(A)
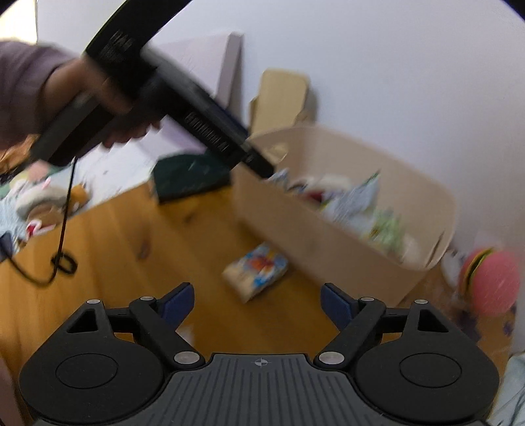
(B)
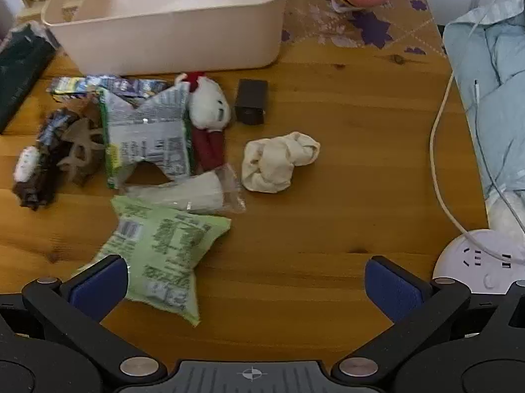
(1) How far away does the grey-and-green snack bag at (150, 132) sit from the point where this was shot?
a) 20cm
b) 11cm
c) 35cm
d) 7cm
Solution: c
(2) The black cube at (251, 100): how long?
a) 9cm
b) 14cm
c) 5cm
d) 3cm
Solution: c
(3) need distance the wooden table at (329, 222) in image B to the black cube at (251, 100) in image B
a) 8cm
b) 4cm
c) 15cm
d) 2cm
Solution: c
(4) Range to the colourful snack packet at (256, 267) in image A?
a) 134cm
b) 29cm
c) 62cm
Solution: b
